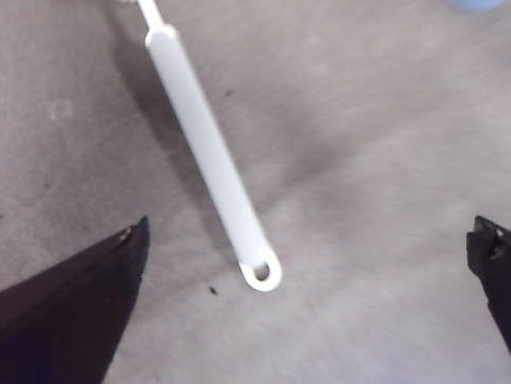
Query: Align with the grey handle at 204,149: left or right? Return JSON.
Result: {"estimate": "left"}
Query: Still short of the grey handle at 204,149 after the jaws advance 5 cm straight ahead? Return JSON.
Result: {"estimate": true}
